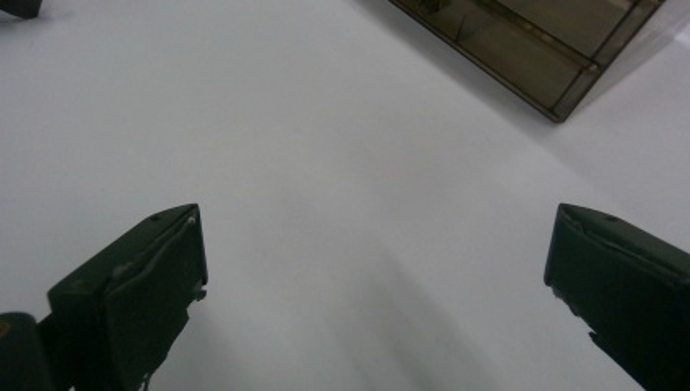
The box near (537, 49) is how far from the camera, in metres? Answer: It's roughly 0.184 m from the lens.
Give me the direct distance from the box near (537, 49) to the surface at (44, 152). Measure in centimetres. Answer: My estimate is 26.0 cm.
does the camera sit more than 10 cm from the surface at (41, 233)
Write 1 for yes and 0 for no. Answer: 1
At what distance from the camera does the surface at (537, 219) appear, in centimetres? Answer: About 16.7 cm.
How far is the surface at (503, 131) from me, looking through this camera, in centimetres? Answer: That's 19.4 cm.
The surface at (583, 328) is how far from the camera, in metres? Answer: It's 0.143 m away.
